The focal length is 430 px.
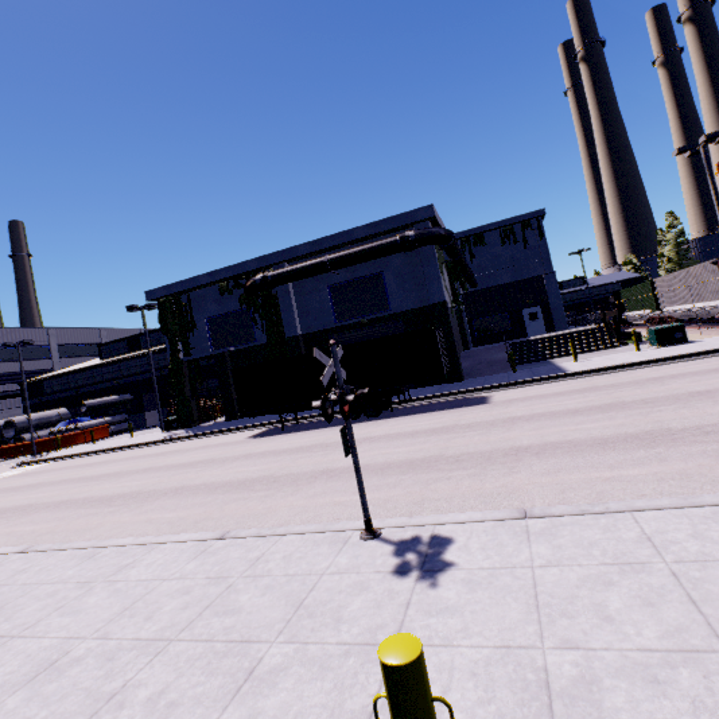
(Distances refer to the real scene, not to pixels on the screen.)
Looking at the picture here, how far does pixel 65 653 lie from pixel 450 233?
24893 mm

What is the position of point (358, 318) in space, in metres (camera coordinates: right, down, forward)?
(-0.06, -2.79, 28.02)

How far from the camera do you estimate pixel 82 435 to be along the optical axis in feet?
129

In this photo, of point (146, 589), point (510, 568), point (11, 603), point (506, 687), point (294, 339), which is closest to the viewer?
point (506, 687)

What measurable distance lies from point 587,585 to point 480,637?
4.10 ft

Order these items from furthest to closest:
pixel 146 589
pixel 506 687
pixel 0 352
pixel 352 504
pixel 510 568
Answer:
pixel 0 352, pixel 352 504, pixel 146 589, pixel 510 568, pixel 506 687

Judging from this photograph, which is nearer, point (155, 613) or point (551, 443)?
point (155, 613)

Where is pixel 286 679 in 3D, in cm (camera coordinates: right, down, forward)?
(-63, 273, 390)

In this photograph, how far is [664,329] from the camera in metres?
22.5

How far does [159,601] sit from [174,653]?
4.63 feet

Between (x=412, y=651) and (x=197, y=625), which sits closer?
(x=412, y=651)

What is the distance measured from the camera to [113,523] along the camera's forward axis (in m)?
11.1

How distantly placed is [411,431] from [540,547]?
32.6 feet

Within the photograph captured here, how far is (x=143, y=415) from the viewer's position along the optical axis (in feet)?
150

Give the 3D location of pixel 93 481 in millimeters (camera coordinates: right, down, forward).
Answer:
(-11119, 5012, 18284)

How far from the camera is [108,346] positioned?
50653 mm

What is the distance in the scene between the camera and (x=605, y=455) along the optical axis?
869 centimetres

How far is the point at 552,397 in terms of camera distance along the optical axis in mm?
16093

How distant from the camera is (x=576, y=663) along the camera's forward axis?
3432mm

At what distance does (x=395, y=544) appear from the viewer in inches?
238

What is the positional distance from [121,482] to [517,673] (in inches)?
662

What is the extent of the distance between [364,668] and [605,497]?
481cm
